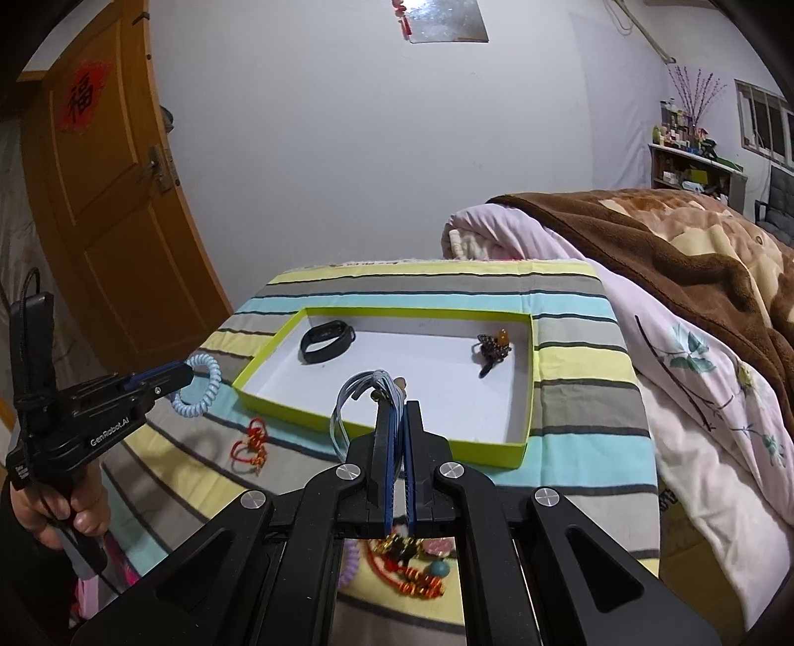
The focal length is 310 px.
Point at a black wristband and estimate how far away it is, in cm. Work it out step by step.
Position in the image: (327, 342)
Endpoints: (299, 351), (355, 332)
Size in pixels = √((355 - 299)² + (351 - 332)²) = 59 px
True size ≈ 7.1 cm
Distance = focal length × true size / size in pixels = 310 × 7.1 / 59 = 37.3 cm
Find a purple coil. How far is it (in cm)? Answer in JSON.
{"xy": [349, 567], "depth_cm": 15.3}
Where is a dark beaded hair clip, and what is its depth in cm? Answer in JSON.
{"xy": [491, 351], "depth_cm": 27.4}
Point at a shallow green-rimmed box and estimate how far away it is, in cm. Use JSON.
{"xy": [446, 387], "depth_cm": 27.2}
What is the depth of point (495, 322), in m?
0.300
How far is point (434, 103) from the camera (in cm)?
106.2
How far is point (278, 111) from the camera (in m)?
0.961
